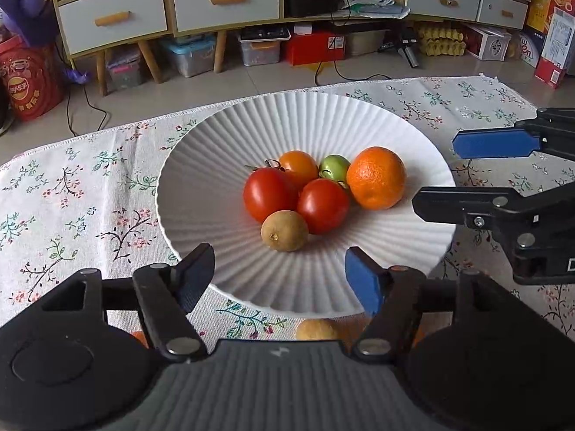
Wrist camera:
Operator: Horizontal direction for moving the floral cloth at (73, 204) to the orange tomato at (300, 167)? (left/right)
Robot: right
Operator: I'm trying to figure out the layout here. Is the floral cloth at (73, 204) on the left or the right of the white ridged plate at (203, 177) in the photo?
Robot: left
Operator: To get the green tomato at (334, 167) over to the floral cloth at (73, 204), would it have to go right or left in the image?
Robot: left
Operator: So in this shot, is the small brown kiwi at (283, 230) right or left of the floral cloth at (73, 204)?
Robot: right
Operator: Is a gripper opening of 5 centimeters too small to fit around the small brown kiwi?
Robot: no
